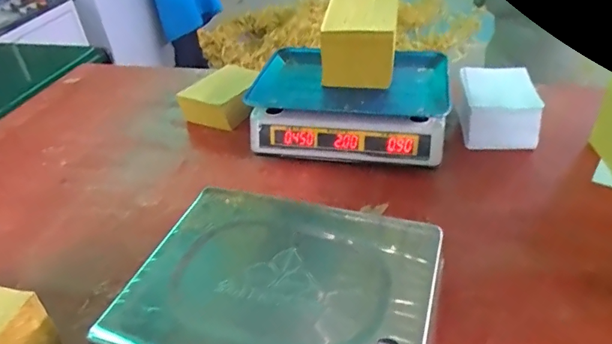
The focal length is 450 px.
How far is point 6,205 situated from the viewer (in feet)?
2.428

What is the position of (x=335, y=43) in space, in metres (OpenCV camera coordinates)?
(0.047, -0.204, 0.716)

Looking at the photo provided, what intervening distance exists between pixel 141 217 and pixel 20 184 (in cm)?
26.1

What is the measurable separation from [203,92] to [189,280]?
528 mm

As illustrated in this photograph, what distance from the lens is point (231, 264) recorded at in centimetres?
46.4

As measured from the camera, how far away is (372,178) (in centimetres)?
73.6

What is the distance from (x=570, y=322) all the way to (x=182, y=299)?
0.423 metres

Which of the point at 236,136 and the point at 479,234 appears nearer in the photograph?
the point at 479,234

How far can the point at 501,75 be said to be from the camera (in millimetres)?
818

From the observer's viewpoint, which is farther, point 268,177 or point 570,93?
point 570,93

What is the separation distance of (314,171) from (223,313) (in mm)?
369

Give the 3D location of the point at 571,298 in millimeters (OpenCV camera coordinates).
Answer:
(311, 148, 528)

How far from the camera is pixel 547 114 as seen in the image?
83.3 centimetres

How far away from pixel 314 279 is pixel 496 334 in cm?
21.6

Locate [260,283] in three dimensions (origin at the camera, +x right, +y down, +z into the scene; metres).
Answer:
(-0.045, 0.111, 0.448)

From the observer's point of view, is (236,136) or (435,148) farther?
(236,136)

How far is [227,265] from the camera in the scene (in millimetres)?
464

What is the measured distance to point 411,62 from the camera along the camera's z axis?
84.1 centimetres

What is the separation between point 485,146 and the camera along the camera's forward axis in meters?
0.770

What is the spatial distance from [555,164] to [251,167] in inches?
19.89

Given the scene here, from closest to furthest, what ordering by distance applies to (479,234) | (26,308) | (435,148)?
1. (26,308)
2. (479,234)
3. (435,148)

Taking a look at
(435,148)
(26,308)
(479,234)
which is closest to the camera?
(26,308)

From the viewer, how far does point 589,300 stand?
524 millimetres
